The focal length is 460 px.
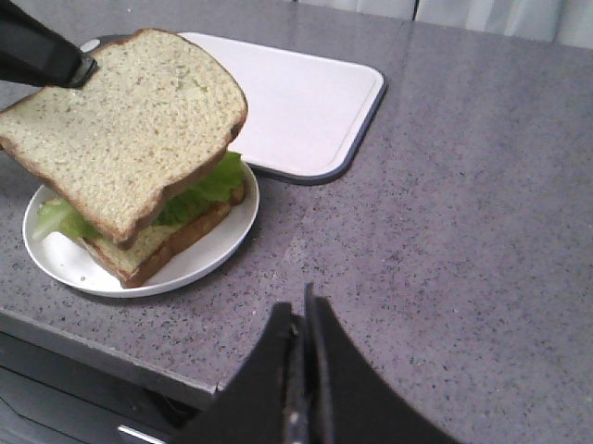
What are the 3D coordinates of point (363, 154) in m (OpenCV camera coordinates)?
(0.071, -0.058, 0.464)

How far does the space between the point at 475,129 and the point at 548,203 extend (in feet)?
0.394

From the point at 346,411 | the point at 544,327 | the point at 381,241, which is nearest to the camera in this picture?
the point at 346,411

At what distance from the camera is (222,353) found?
30.4cm

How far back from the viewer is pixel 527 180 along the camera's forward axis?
43.8 centimetres

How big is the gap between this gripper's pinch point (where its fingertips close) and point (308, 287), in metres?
0.219

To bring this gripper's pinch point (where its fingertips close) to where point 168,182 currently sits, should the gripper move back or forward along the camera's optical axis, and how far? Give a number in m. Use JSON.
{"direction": "forward", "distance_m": 0.175}

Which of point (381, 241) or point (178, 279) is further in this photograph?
point (381, 241)

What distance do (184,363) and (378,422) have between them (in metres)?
0.257

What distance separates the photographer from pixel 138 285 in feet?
1.081

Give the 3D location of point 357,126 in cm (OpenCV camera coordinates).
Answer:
(6.7, -9.1, 48.6)

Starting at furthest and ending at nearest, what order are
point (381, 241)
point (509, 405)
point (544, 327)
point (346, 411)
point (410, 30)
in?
point (410, 30)
point (381, 241)
point (544, 327)
point (509, 405)
point (346, 411)

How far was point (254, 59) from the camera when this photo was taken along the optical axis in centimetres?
58.8

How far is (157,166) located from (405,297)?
0.199 metres

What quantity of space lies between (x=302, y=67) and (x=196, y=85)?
0.292 metres

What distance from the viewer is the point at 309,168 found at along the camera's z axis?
434 millimetres

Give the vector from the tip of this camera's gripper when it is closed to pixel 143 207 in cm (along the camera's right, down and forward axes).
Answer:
(-9.7, -3.4, 16.9)

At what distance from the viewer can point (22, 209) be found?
1.303 ft

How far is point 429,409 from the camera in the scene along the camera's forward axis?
0.281 meters

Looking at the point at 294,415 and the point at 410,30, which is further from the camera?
the point at 410,30

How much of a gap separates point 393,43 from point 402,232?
0.373 m

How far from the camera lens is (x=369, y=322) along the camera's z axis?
32.3cm

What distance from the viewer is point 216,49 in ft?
1.994

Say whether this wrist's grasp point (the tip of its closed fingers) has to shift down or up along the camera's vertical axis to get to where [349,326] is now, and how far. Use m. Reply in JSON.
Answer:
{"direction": "down", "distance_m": 0.049}

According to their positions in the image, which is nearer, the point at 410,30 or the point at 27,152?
the point at 27,152

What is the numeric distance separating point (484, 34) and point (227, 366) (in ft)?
2.016

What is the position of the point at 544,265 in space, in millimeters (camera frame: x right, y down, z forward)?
(198, 43, 363)
